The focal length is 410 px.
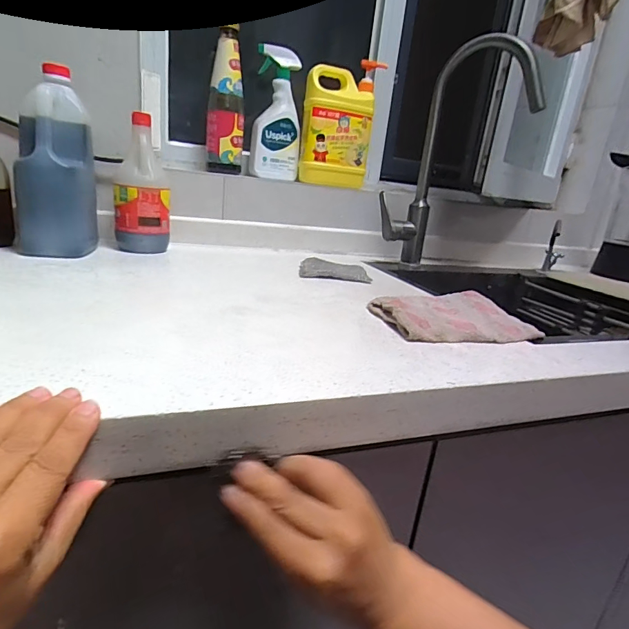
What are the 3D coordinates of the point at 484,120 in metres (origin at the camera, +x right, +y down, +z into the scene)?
(0.329, -0.375, 0.800)

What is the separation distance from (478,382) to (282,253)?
22.84 inches

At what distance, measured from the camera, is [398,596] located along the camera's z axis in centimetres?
26.5

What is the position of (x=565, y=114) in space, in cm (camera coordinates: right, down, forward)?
(70.8, -56.2, 116.5)

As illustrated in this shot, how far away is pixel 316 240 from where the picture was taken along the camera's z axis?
2.947 feet

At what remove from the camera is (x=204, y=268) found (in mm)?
650

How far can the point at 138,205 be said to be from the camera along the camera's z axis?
2.177ft

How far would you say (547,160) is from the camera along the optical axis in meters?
1.22

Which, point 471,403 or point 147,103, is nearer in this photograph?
point 471,403

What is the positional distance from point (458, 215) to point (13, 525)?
51.13 inches

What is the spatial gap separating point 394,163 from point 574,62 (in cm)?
59.3

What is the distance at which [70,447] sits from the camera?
0.22 meters

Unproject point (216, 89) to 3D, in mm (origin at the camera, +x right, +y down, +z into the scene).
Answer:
(-189, -432, 795)

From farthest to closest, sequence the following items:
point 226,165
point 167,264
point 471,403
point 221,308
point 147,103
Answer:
point 226,165 > point 147,103 > point 167,264 > point 221,308 > point 471,403

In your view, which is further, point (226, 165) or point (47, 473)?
point (226, 165)

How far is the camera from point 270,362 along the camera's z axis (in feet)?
1.15

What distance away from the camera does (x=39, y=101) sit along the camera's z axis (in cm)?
55.4

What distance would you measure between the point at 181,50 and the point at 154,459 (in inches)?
33.44

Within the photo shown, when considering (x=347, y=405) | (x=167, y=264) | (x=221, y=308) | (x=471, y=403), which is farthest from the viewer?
(x=167, y=264)

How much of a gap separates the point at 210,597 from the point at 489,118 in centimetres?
88.9

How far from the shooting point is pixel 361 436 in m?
0.33

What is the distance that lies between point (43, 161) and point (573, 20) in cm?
88.4

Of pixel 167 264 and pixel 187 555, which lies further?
pixel 167 264
